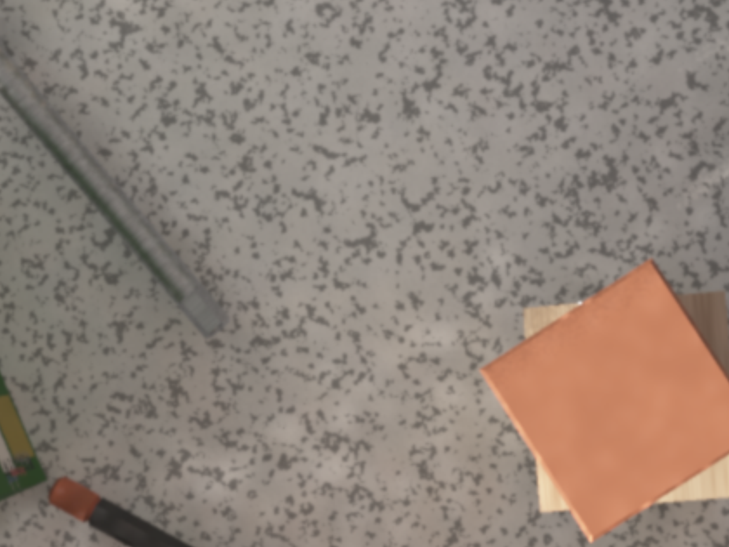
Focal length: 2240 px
**Kindly provide the distance between the block at (622, 400) and point (502, 428). Answer in centimetres. A rough figure will do.**
10 centimeters.

**Depth check: which is nearer the camera, point (502, 428) or the block at (622, 400)?**
The block at (622, 400).

**What's the camera depth reading for point (335, 348) (centimetres)? A rough figure will do.**
51 centimeters.

**What is the distance between point (521, 315) and point (151, 270), measured point to point (centimetres)? A rough figure will do.**
8 centimeters.

